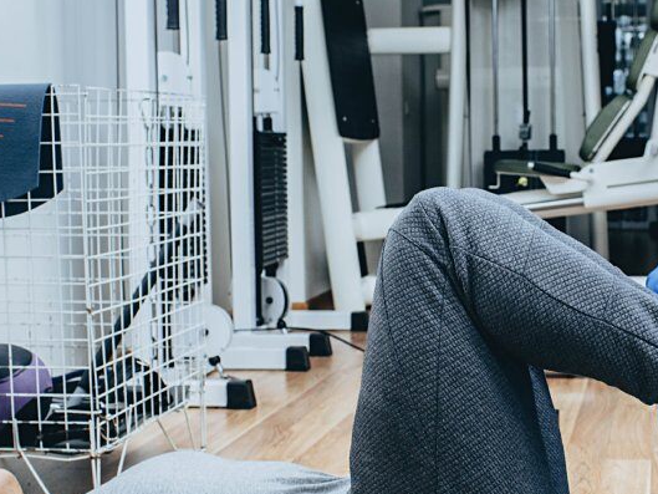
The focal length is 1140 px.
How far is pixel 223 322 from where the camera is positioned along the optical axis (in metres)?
2.87

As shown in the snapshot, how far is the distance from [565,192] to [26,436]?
2.37 metres

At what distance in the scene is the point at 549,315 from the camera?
1061 mm

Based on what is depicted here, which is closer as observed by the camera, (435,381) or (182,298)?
(435,381)

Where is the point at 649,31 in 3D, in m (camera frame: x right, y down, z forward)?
(1.11, -0.75, 3.87)

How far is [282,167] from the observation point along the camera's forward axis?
11.4 feet

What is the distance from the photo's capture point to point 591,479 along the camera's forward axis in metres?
2.04

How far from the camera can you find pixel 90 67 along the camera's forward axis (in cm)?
311

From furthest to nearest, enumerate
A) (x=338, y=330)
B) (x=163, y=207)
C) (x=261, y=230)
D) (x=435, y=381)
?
(x=338, y=330), (x=261, y=230), (x=163, y=207), (x=435, y=381)

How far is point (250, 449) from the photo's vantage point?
92.6 inches

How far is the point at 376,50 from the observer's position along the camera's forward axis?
4468mm

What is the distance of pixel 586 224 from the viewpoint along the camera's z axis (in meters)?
6.48

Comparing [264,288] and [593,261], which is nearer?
[593,261]

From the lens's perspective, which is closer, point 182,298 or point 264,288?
point 182,298

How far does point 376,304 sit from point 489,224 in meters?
0.14

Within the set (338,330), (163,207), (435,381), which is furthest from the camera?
(338,330)

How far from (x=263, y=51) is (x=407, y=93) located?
2.84 m

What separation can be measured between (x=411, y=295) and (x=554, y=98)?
3.88 meters

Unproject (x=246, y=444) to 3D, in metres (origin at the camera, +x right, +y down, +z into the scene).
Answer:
(-0.17, 0.41, 2.39)

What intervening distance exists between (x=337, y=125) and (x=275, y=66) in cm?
62

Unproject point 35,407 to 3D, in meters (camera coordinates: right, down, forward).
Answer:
(-0.49, 0.27, 2.00)

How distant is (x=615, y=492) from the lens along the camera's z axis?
1.96m

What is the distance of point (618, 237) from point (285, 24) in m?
3.89
